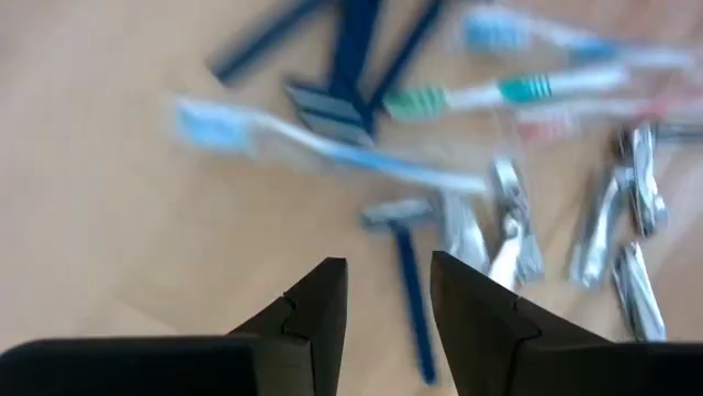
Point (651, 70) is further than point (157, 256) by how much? approx. 5.1 centimetres
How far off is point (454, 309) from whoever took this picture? approx. 8.5 centimetres
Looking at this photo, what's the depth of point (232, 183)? approx. 18.5 centimetres
